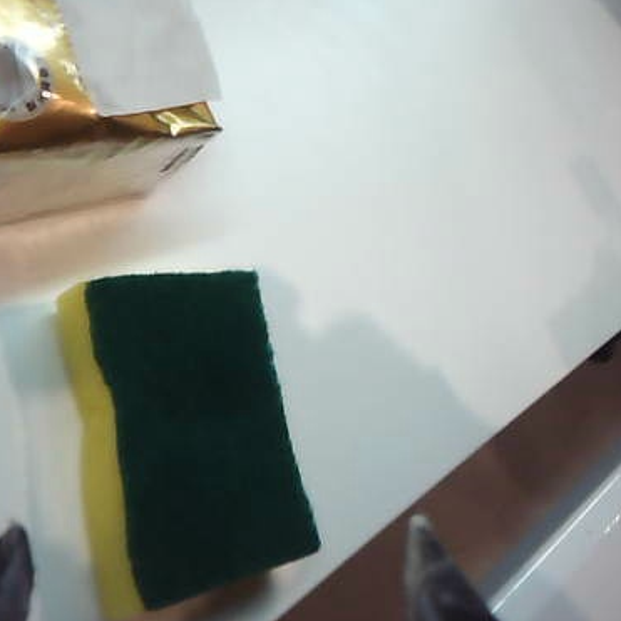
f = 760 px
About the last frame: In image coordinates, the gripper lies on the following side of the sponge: right.
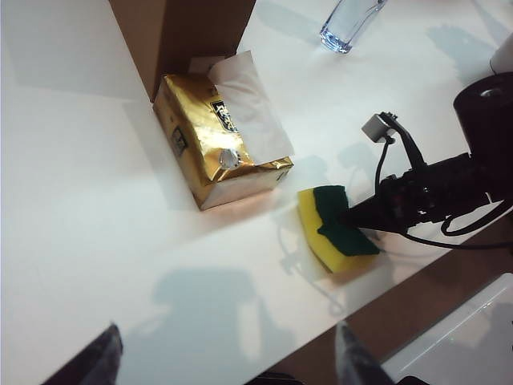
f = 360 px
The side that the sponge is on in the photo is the right.
